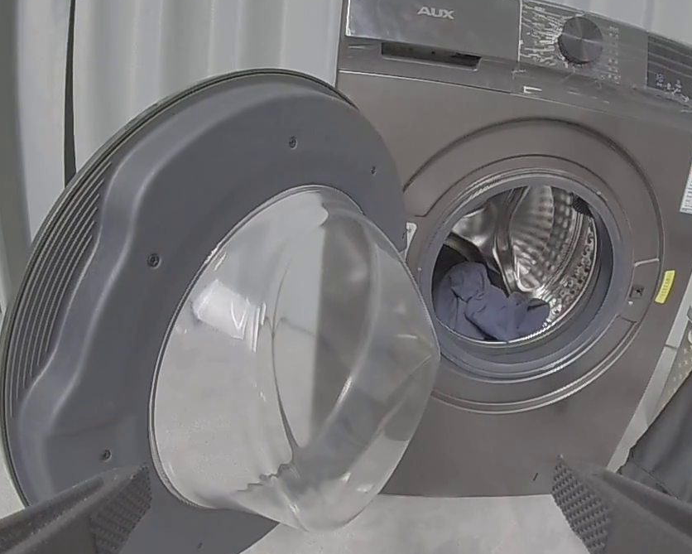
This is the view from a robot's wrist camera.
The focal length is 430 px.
Prompt: Work out how far the surface at <466, 334> is from the camera's viewpoint. (Unit: centimetres)
Response: Around 76.6 cm

Prompt: Who's closer to the camera, the surface at <105, 444> or the surface at <13, 131>?
Response: The surface at <105, 444>

Prompt: Is the surface at <122, 408> further away from the camera than the surface at <55, 88>? Answer yes or no.
Response: No

Prompt: Distance, the surface at <13, 131> to the surface at <122, 408>? (Unit: centimetres)
Response: Around 113.6 cm

Prompt: What's the range from the camera to the surface at <343, 108>? (Unit: centimetres)
Response: Around 32.8 cm

Prompt: What's the camera's distance to the surface at <673, 149>? (Unit: centimetres)
Response: Around 50.3 cm

